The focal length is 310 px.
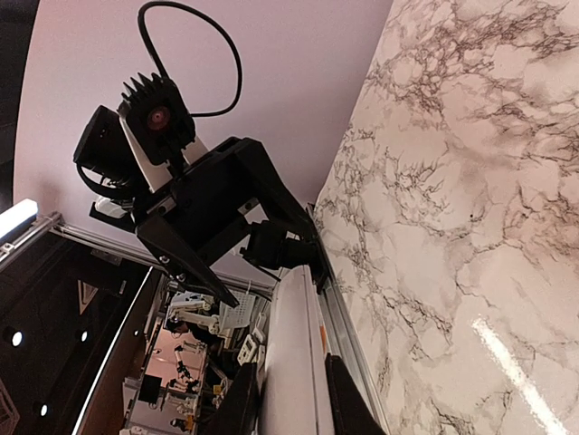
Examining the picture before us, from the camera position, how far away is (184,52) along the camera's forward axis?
65.3cm

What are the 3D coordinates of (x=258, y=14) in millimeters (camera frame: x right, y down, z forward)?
(-57, -476, 634)

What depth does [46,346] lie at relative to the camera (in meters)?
3.00

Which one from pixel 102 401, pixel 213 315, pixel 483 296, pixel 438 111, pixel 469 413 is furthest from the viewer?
pixel 102 401

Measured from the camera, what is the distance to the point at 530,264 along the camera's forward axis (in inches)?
6.66

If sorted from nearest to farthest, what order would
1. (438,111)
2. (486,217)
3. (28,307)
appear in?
(486,217), (438,111), (28,307)

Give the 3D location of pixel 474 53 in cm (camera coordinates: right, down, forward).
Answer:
(22.0, -18.5, 27.7)

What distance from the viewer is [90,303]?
13.893ft

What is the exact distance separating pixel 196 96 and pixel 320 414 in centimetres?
74.7

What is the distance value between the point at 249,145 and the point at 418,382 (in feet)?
0.83

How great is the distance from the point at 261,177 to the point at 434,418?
0.24 meters

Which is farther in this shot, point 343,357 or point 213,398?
point 213,398

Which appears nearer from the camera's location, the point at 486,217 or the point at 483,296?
the point at 483,296

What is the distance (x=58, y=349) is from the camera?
10.718ft

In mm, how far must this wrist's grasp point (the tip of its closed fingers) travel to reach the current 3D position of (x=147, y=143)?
146

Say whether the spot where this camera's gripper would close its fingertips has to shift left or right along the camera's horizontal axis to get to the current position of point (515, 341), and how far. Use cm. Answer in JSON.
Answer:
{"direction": "right", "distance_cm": 15.8}

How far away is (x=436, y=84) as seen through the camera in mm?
349

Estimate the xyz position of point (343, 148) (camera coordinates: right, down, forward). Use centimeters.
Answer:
(13.4, -14.7, 66.5)

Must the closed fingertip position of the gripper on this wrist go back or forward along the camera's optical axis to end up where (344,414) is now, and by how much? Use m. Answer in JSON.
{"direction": "back", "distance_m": 0.032}

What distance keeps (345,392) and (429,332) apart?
8.96 inches

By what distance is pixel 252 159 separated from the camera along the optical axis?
205mm

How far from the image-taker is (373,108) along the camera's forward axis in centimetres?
55.2

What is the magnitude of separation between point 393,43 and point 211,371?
3.68m

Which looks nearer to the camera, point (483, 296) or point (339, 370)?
point (339, 370)

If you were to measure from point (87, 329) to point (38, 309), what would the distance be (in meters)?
1.31

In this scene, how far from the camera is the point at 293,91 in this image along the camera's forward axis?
707 mm

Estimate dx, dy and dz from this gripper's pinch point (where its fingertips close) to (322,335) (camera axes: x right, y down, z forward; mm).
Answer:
(12, -7, 14)
